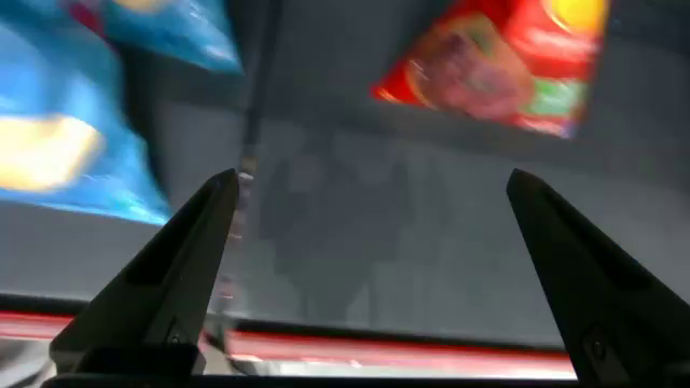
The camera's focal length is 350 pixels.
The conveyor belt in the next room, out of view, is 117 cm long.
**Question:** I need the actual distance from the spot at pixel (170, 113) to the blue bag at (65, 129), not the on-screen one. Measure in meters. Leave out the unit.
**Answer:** 0.062

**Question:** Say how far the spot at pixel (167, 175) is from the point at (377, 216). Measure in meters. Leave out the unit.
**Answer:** 0.142

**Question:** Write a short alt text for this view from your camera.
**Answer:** Shiny snack-like packets lie on a dark grey surface beyond two black gripper fingers.

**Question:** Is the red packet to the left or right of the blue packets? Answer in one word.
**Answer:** Right

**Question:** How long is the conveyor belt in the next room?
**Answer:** 117 cm

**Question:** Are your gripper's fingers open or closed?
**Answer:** Your gripper's fingers are open, with a wide gap between them.

